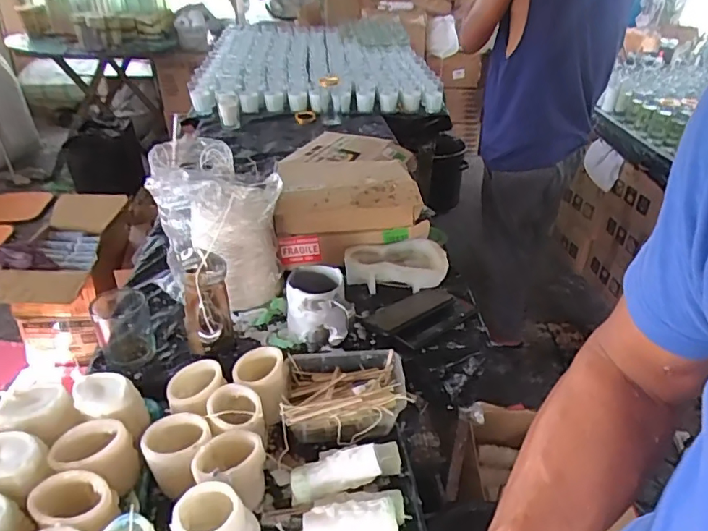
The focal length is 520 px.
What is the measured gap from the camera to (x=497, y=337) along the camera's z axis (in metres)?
1.792

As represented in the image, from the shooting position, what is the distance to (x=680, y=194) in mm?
273

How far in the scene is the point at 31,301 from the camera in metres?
1.509

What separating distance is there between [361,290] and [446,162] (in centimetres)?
160.5

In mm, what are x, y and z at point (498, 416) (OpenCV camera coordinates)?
(392, 407, 1363)

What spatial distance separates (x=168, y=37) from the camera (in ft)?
8.422

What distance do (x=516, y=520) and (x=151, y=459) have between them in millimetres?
425

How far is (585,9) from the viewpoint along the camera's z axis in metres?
1.295

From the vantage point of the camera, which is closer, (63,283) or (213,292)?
(213,292)

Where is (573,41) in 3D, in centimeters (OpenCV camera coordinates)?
(58.4, -59.4, 132.3)

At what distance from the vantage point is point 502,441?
1393mm

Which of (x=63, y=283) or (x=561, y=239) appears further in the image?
(x=561, y=239)

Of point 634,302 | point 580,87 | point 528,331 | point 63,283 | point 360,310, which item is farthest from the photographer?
point 528,331

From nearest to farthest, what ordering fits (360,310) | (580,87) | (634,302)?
(634,302) < (360,310) < (580,87)

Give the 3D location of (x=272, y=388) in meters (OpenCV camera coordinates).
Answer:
(-0.107, 0.164, 0.700)

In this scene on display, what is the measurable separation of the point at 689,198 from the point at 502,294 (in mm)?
1663

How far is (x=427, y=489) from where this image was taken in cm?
111.4

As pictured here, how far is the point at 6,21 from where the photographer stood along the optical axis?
2363 millimetres

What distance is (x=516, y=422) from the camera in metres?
1.383

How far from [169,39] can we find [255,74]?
3.511 ft

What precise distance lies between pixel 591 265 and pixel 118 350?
190.2 cm

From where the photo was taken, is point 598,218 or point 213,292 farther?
point 598,218

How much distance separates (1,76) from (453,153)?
2037 millimetres
